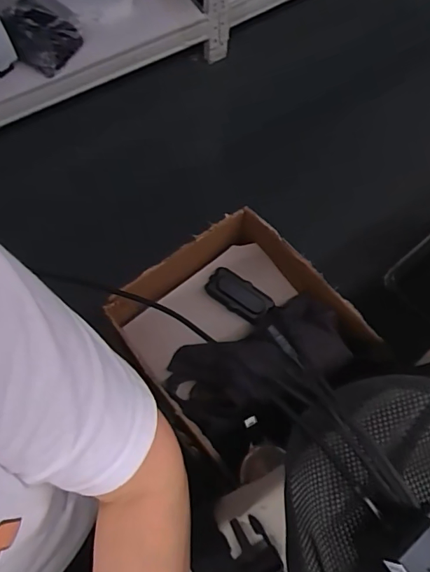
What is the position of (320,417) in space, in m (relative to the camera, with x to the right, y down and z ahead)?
(0.083, 0.103, 0.356)

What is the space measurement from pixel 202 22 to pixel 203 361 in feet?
4.155

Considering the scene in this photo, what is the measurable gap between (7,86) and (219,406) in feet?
4.180

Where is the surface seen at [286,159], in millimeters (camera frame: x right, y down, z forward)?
(292, -522, 1867)

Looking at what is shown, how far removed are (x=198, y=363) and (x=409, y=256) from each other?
2.564 feet

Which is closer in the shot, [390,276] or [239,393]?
[239,393]

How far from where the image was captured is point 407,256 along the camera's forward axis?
3.987ft

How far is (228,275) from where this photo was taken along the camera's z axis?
730 mm

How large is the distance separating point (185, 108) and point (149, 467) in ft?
5.407

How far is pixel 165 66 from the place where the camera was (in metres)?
1.575

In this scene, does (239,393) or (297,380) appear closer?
(297,380)

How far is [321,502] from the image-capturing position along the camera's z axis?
1.140 feet

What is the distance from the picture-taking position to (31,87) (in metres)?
1.414

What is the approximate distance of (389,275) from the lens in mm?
1266

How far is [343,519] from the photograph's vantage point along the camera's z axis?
1.155ft

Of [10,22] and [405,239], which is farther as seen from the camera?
[10,22]

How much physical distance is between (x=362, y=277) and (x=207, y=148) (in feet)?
3.062

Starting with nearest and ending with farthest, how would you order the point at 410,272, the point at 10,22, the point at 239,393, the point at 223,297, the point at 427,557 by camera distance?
the point at 427,557, the point at 239,393, the point at 223,297, the point at 410,272, the point at 10,22

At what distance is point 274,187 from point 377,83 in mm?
553

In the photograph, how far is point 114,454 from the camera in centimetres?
27.9

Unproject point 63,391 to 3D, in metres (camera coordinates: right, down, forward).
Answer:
(-0.079, 0.055, 0.237)

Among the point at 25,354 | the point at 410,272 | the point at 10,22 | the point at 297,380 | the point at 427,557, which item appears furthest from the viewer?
the point at 10,22

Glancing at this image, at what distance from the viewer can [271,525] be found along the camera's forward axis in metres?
0.351
